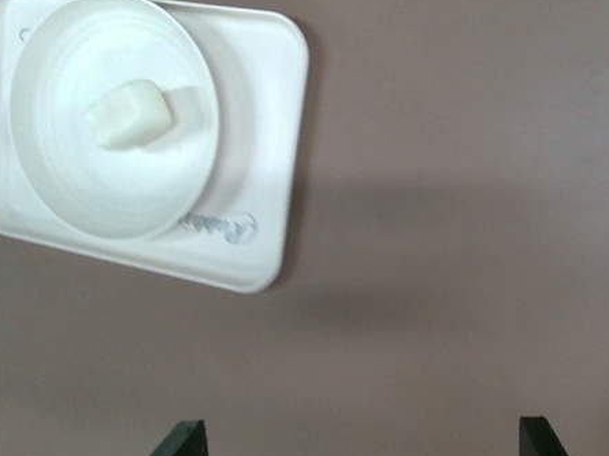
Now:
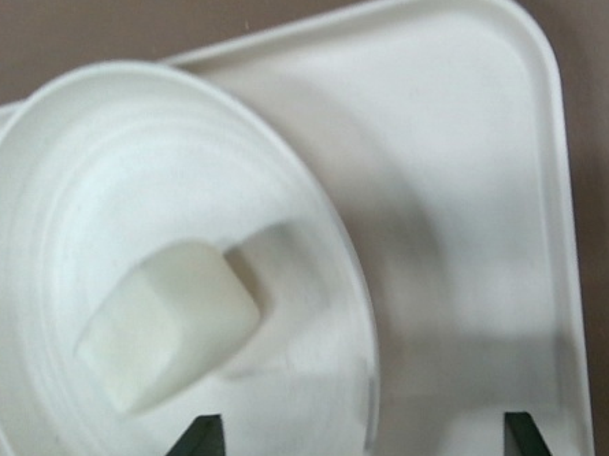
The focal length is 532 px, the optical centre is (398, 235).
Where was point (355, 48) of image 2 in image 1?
[240, 24]
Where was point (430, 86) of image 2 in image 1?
[265, 50]
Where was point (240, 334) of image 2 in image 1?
[160, 127]
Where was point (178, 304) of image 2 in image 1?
[140, 104]
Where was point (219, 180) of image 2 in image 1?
[166, 60]
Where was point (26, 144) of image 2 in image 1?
[71, 12]
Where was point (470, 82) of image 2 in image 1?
[279, 53]
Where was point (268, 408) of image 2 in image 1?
[162, 169]
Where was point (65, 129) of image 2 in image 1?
[93, 12]
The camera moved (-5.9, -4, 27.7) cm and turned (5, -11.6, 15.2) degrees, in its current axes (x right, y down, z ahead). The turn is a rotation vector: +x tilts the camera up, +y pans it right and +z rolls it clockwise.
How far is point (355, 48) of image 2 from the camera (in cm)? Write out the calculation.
Same point in image 1: (240, 24)
Lens distortion: small
Without the rotation = (240, 24) rotated by (-5, 11.6, -15.2) degrees = (314, 115)
Shift in y = 115 − 48 = 67 px
Pixels from centre = 115 − 235 = -120 px
Depth = (focal length × move down − pixels from centre × move ahead) ÷ shift = (532 × (-4) − (-120) × 27.7) ÷ 67 = (-2128 − (-3324)) ÷ 67 = 1196 ÷ 67 = 17.9 cm
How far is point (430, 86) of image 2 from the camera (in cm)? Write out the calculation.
Same point in image 1: (265, 50)
Lens distortion: small
Without the rotation = (265, 50) rotated by (-5, 11.6, -15.2) degrees = (341, 131)
Shift in x = 341 − 430 = -89 px
Pixels from centre = 341 − 398 = -57 px
Depth = (focal length × move right − pixels from centre × move ahead) ÷ shift = (532 × (-5.9) − (-57) × 27.7) ÷ (-89) = (-3138.8 − (-1578.9)) ÷ (-89) = -1559.9 ÷ (-89) = 17.5 cm
